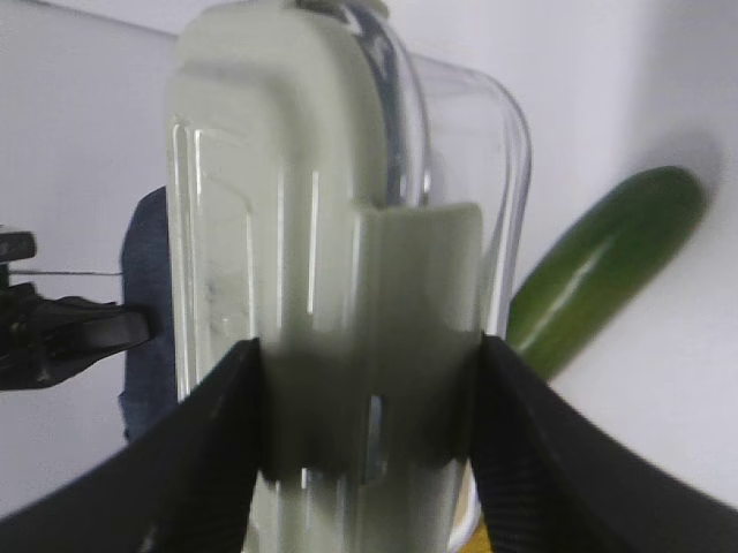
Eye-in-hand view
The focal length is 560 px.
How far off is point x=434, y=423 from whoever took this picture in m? 0.111 metres
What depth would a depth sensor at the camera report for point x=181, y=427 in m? 0.082 metres
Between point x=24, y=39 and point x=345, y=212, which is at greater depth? point x=24, y=39
